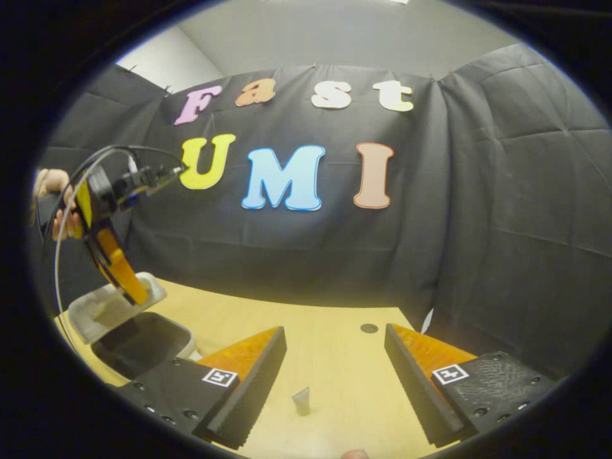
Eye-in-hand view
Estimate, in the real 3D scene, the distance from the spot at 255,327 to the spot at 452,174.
96.2 centimeters
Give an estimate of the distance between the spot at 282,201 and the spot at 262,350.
75.8 centimeters
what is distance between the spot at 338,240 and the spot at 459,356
73.1 centimeters
